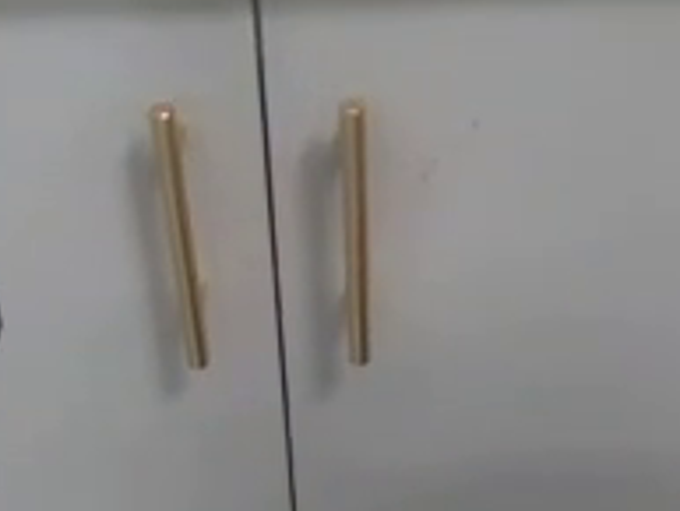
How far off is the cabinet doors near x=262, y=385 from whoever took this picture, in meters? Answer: Close to 0.601 meters.
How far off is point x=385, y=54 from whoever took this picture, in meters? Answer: Close to 0.483 meters.
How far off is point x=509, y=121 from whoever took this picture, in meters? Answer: Close to 0.507 meters.
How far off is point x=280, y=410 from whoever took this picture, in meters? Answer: Close to 0.614 meters.
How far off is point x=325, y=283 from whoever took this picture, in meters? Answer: Close to 0.562 meters.
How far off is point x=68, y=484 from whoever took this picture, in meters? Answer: Close to 0.639 meters.
